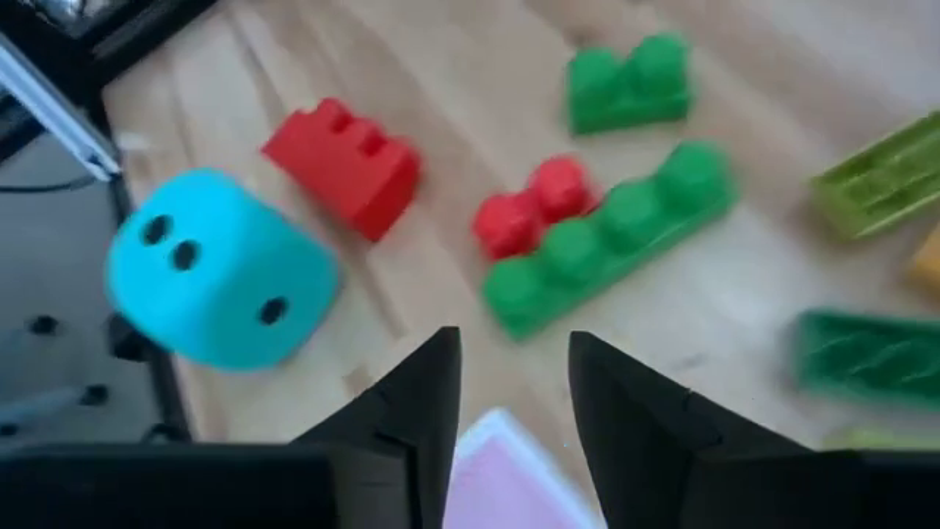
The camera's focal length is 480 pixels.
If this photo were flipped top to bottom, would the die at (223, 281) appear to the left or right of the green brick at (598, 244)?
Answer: left
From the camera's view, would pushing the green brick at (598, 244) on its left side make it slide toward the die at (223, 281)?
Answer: no
